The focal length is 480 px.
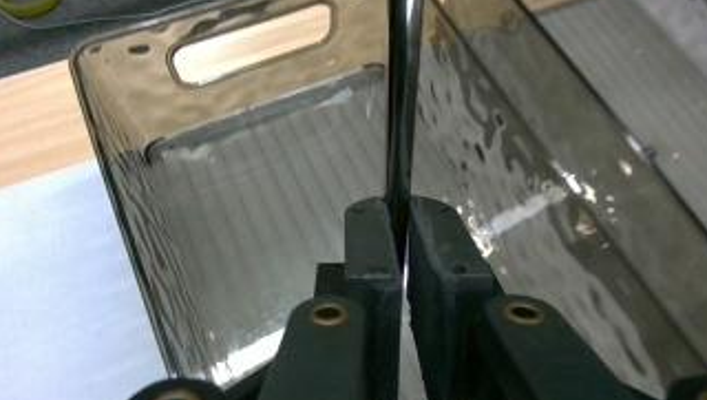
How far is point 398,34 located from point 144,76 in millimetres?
176

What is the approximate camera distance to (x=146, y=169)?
10.01 inches

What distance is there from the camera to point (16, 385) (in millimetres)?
207

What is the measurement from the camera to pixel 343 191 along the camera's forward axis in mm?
254

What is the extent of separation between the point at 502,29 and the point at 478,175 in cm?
7.3

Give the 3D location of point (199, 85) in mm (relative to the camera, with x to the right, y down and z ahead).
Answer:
(-79, -59, 248)

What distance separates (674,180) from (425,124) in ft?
0.474

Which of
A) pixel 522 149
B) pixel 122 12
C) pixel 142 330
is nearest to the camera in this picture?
pixel 522 149

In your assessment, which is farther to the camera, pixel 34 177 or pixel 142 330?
pixel 34 177

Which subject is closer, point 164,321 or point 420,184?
point 164,321

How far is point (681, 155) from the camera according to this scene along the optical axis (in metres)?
0.275

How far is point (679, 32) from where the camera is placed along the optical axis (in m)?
0.308

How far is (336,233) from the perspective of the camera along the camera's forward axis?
243 millimetres

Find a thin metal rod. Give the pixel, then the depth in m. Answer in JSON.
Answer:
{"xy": [398, 71], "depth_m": 0.086}

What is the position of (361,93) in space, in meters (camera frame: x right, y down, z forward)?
(0.005, -0.062, 0.282)

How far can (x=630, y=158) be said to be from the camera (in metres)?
0.188

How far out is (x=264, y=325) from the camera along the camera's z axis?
22.2 cm

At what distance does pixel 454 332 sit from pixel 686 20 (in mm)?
330
